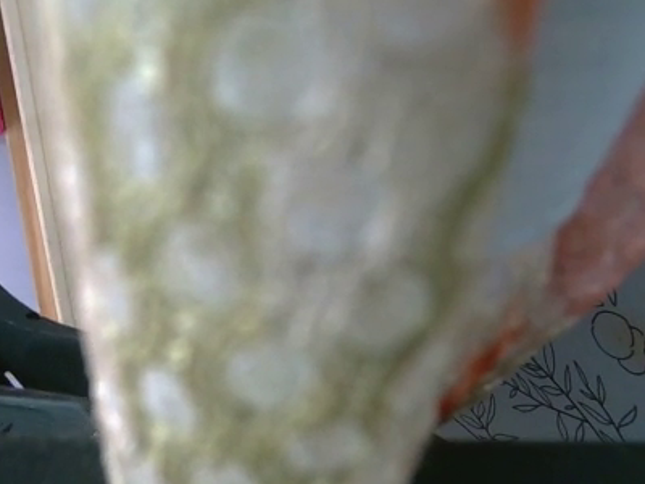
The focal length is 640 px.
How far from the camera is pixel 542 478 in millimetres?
33

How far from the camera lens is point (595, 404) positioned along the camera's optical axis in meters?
0.129

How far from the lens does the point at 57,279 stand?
1.630 ft

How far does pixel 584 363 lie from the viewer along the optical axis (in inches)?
5.10

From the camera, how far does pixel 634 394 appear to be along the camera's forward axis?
12.1 cm

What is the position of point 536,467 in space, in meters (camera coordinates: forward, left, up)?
(0.034, -0.011, -0.012)

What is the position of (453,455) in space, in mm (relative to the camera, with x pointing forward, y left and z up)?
(39, -8, -13)

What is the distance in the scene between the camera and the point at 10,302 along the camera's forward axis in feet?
0.996

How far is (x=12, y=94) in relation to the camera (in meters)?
0.592

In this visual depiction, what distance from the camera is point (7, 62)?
550 millimetres

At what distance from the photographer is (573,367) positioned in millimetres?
132
